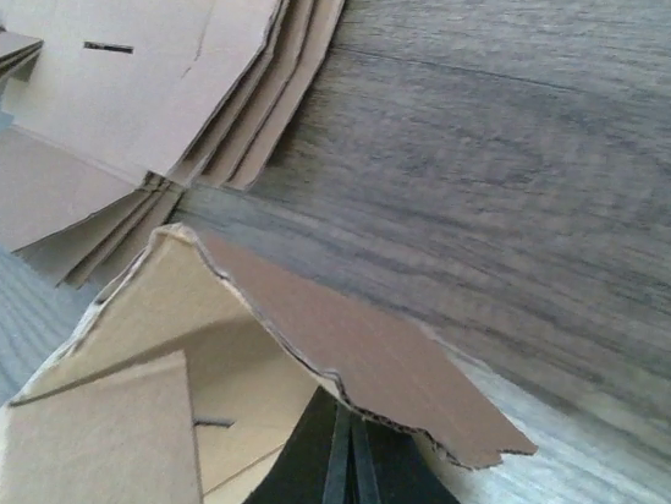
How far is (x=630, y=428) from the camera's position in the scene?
0.381ft

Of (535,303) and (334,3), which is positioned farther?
(334,3)

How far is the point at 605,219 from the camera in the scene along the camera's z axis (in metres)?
0.125

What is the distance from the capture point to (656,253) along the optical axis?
11.7 cm

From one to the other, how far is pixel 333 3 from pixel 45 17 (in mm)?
254

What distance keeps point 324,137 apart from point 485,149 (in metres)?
0.063

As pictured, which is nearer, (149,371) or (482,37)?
(149,371)

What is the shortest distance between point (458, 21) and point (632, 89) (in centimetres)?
6.0

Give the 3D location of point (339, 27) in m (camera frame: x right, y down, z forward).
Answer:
(0.001, -0.089, 0.185)

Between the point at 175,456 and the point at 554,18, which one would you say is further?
the point at 554,18

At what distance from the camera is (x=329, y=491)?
2.46 inches

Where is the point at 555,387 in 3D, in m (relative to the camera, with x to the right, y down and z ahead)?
(0.058, 0.036, 0.126)

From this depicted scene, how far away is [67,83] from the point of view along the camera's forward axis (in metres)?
0.290

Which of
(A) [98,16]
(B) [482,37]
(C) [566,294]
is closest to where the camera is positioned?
(C) [566,294]

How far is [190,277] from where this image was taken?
3.88 inches

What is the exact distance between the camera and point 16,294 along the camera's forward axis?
12.00 inches

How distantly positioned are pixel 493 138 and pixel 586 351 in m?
0.066

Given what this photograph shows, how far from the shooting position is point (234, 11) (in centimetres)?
19.5

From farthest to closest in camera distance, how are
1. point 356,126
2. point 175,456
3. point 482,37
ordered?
point 356,126, point 482,37, point 175,456

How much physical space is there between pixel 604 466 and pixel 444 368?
0.147 feet

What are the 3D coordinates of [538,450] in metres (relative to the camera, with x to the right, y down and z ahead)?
(0.054, 0.053, 0.126)

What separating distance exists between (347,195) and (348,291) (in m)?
0.035

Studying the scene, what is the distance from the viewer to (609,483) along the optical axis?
0.117 meters
